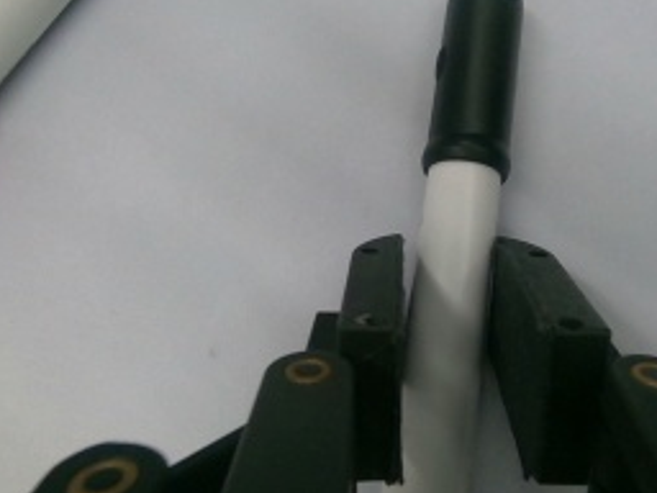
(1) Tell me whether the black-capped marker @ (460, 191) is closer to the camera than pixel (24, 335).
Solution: Yes
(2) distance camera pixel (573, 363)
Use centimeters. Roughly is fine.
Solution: 7 cm
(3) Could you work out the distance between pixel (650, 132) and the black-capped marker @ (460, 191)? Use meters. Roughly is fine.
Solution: 0.06 m
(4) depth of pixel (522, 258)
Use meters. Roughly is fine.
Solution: 0.08 m
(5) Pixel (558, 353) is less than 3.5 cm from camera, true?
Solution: No
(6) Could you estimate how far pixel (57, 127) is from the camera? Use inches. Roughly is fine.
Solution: 5 in
